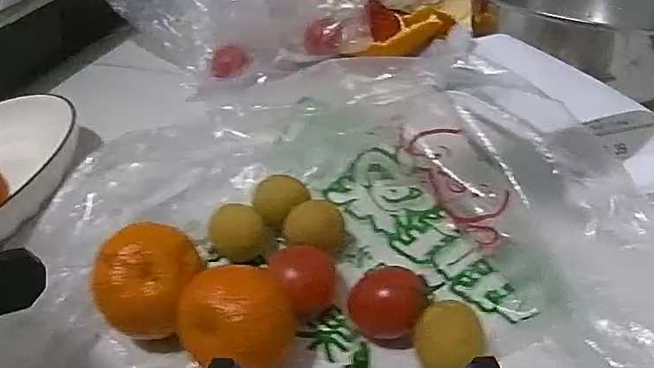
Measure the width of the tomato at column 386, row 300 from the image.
2.5 cm

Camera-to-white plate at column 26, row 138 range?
32.5 cm

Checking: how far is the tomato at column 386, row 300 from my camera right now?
18.1 cm

